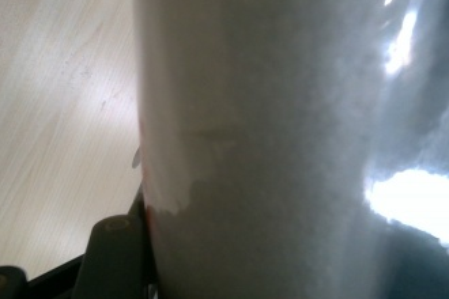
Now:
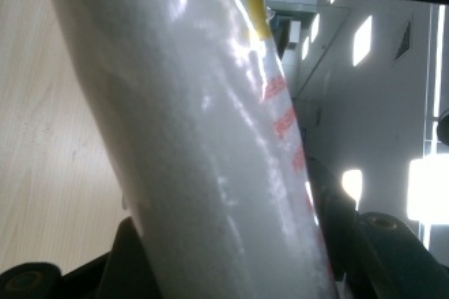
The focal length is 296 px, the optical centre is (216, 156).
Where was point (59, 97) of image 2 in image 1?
[105, 40]
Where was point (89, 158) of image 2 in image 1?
[116, 110]
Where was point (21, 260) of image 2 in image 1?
[28, 201]
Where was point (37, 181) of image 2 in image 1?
[62, 125]
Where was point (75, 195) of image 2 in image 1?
[94, 145]
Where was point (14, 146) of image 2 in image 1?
[50, 84]
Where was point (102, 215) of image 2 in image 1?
[112, 169]
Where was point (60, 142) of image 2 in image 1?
[94, 88]
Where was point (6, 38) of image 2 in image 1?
out of view
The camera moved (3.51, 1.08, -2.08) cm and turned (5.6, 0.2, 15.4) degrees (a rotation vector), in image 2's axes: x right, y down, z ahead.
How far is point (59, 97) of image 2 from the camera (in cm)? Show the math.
Match in image 1: (105, 40)
Lens distortion: small
With the camera's turn undone = (105, 40) rotated by (-5.6, -0.2, -15.4) degrees = (85, 104)
Disparity in x = 85 - 59 = 26 px
Pixels from centre = 85 - 216 = -131 px
Depth = (focal length * move right - pixels from centre * move ahead) / disparity = (296 * 3.51 - (-131) * (-2.08)) / 26 = (1038.96 - 272.48) / 26 = 766.48 / 26 = 29.5 cm
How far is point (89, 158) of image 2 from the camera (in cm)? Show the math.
Match in image 1: (116, 110)
Lens distortion: small
With the camera's turn undone = (116, 110) rotated by (-5.6, -0.2, -15.4) degrees = (111, 167)
Disparity in x = 111 - 89 = 22 px
Pixels from centre = 111 - 216 = -105 px
Depth = (focal length * move right - pixels from centre * move ahead) / disparity = (296 * 3.51 - (-105) * (-2.08)) / 22 = (1038.96 - 218.4) / 22 = 820.56 / 22 = 37.3 cm
